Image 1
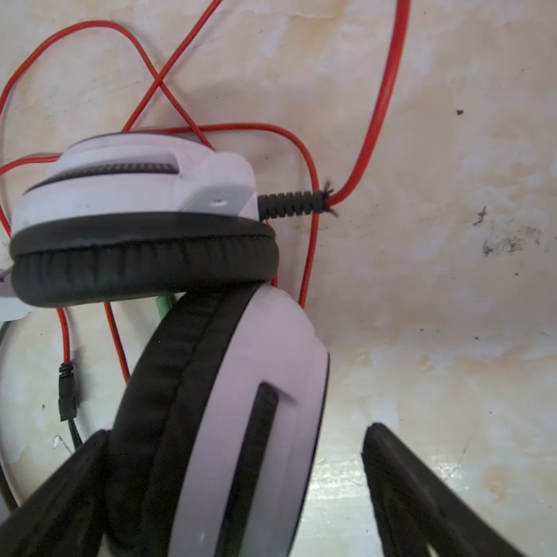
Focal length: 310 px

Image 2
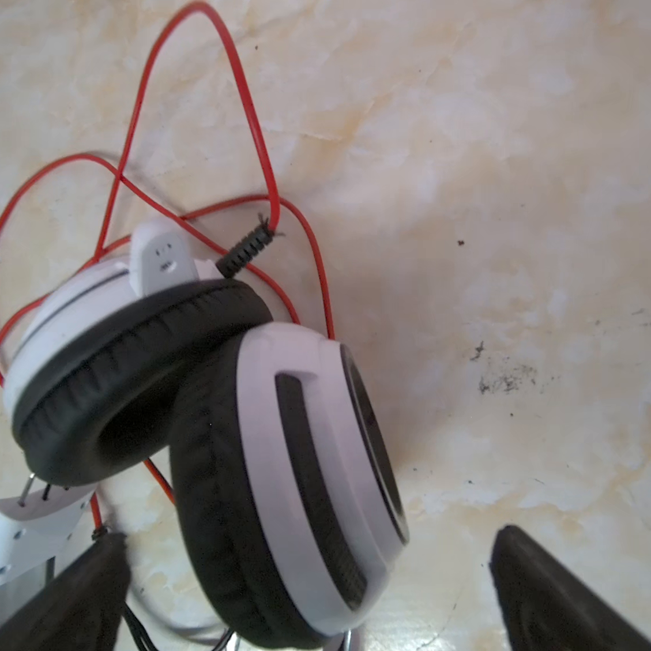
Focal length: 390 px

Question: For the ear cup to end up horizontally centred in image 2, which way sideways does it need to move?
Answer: right

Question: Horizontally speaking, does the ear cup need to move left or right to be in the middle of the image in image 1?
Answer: right

